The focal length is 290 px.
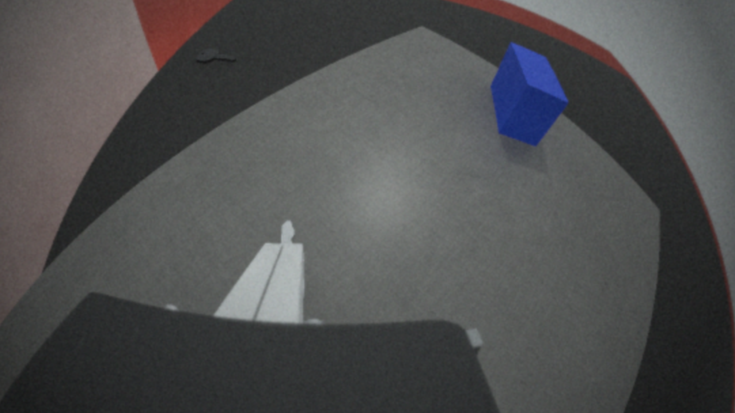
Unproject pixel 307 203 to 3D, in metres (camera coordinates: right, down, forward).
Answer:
(-0.035, -0.002, 0.163)

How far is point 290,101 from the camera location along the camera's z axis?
0.667 ft

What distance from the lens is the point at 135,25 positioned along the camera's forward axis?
1.280ft

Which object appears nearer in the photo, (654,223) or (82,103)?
(654,223)

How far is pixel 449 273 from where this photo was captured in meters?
0.15

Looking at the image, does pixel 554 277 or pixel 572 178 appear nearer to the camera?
pixel 554 277

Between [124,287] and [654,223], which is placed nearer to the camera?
[124,287]

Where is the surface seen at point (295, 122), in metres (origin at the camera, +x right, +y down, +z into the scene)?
(-0.051, -0.059, 0.192)

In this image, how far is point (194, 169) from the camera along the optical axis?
0.16 meters

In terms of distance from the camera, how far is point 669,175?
10.00 inches

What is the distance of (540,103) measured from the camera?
7.05 inches

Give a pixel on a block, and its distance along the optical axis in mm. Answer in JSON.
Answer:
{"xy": [526, 95], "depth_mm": 177}

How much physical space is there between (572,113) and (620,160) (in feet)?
0.27

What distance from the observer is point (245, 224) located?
0.494 feet

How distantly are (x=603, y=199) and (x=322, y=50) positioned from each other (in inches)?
11.93

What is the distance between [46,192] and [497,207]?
2.147ft

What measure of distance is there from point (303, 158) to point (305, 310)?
0.311 ft

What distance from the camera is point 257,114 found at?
193 millimetres
